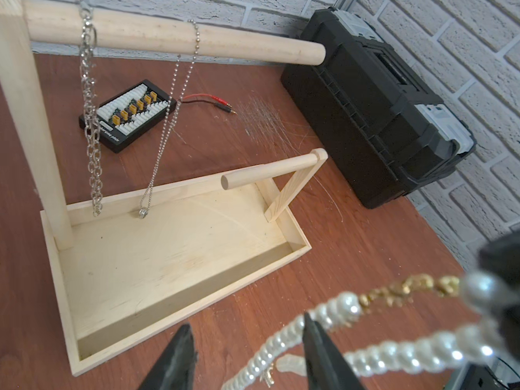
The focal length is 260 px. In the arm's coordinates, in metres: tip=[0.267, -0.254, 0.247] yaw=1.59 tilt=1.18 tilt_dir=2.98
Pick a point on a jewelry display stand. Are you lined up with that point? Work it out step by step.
Jewelry display stand: pixel (220, 234)
Where the gripper would land, going straight down: (159, 380)
Offset right in the image ≈ 0.050 m
Offset up in the image ≈ 0.161 m
Image right, in the arm's axes = (cos(yaw), sin(yaw)) = (cos(1.59), sin(1.59)) = (-0.019, 1.000)
Image up, in the arm's axes = (-sin(yaw), cos(yaw)) = (-1.000, -0.019)
Move = offset right * image right + offset up * image up = 0.050 * (-0.019, 1.000) + 0.161 * (-1.000, -0.019) = (-0.162, 0.047) m
Target = tip + move = (0.267, -0.254) + (-0.162, 0.047) = (0.105, -0.207) m
Length of the move = sqrt((-0.162)^2 + 0.047^2) = 0.169 m
Lined up (within 0.02 m)? 0.169 >= 0.02, so no
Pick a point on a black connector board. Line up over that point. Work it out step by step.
Black connector board: pixel (124, 125)
Where the gripper would land, going straight down: (159, 380)
Offset right in the image ≈ -0.115 m
Offset up in the image ≈ 0.288 m
Image right, in the arm's axes = (cos(yaw), sin(yaw)) = (cos(1.59), sin(1.59)) = (-0.019, 1.000)
Image up, in the arm's axes = (-sin(yaw), cos(yaw)) = (-1.000, -0.019)
Move = offset right * image right + offset up * image up = -0.115 * (-0.019, 1.000) + 0.288 * (-1.000, -0.019) = (-0.286, -0.120) m
Target = tip + move = (0.267, -0.254) + (-0.286, -0.120) = (-0.019, -0.374) m
Length of the move = sqrt((-0.286)^2 + (-0.120)^2) = 0.310 m
Already lined up (within 0.02 m)? 0.310 >= 0.02, so no
